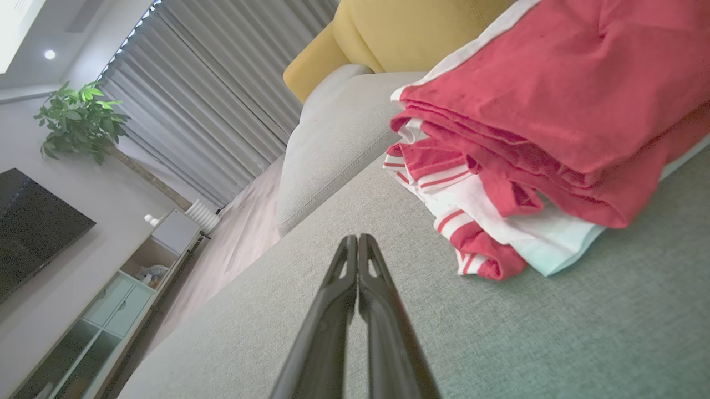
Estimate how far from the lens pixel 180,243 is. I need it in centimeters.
About 260.9 cm.
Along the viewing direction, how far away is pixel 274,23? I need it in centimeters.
About 300.6 cm.
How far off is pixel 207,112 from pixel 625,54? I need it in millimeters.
About 3990 mm.
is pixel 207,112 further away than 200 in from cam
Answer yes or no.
No.
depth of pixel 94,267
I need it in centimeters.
About 217.3 cm.
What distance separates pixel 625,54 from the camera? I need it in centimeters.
About 12.9 cm.
